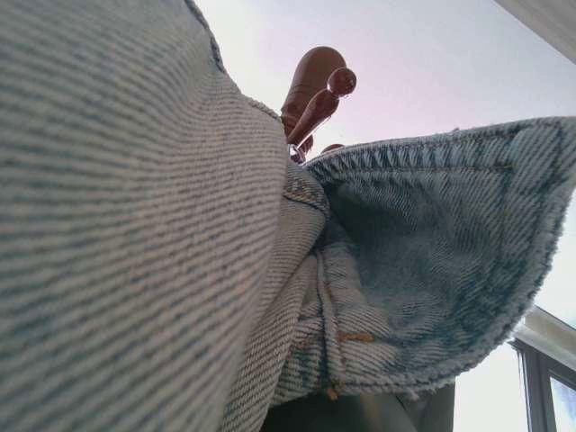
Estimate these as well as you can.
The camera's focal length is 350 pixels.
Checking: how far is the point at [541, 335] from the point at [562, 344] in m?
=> about 0.12 meters
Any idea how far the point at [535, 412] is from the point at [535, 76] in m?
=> about 1.47 meters
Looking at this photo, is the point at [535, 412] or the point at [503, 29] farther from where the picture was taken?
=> the point at [535, 412]
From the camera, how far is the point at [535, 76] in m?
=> about 0.93 meters
